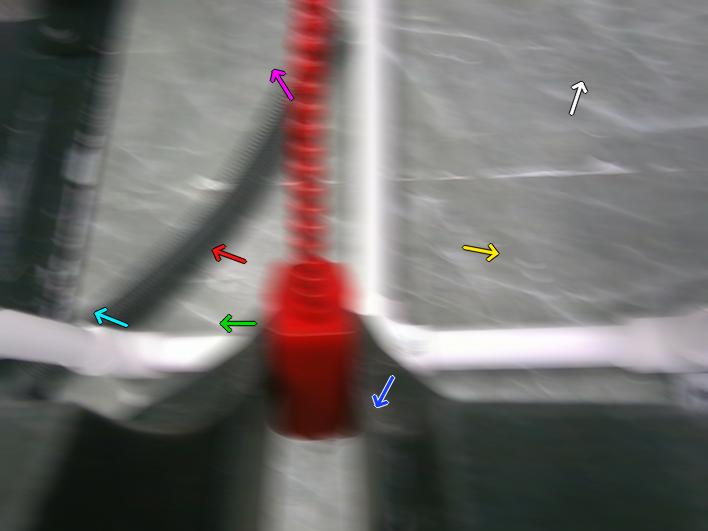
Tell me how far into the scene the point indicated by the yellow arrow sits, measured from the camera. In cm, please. 34.5 centimetres
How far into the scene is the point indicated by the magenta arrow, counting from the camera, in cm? 41.2 centimetres
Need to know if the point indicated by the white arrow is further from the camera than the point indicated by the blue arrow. Yes
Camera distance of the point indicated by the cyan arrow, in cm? 35.1 centimetres
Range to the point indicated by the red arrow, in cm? 37.6 centimetres
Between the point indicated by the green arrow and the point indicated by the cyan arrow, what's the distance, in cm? 9.4 centimetres
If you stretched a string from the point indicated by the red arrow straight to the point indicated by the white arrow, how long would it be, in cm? 31.1 centimetres
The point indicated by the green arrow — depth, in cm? 36.0 centimetres
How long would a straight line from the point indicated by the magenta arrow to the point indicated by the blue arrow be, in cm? 39.0 centimetres
